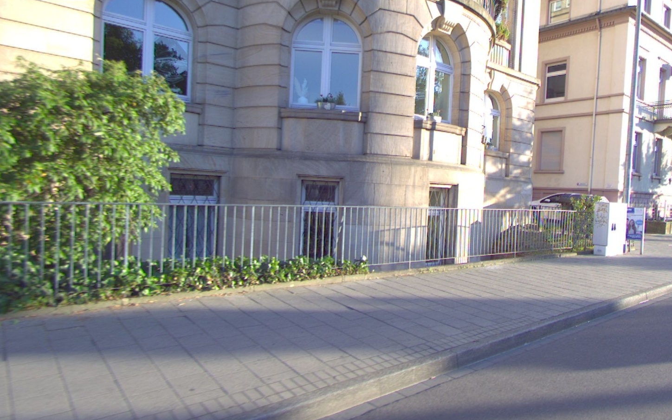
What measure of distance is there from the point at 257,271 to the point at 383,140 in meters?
4.23

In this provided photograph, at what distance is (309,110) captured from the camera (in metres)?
8.95

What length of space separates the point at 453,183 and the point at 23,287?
798 cm

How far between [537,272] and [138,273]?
6631 millimetres

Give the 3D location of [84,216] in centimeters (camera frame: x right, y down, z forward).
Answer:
(-272, 6, 514)

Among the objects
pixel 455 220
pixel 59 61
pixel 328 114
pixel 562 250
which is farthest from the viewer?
pixel 562 250

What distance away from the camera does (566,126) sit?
23162mm

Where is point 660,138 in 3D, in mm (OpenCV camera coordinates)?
(17733, -3770, 24242)

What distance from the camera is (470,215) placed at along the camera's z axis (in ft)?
34.6

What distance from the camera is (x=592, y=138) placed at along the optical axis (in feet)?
72.5

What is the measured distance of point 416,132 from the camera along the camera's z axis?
9.51 meters

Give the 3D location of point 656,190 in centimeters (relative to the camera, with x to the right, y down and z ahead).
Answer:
(1697, -99, 2354)

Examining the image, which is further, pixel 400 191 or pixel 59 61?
pixel 400 191

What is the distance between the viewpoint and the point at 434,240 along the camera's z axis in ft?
35.3

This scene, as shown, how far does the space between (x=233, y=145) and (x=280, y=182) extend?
1.43 m

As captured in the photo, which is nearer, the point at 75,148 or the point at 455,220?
the point at 75,148

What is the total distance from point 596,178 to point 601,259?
13837 millimetres

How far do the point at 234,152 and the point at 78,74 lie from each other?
15.5ft

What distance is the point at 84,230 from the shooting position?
16.8 ft

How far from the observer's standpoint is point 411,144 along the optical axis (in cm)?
938

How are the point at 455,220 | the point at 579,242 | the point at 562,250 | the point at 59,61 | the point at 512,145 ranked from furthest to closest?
the point at 512,145 → the point at 579,242 → the point at 562,250 → the point at 455,220 → the point at 59,61

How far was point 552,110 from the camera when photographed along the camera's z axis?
78.0 ft

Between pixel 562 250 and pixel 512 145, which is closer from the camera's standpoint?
pixel 562 250
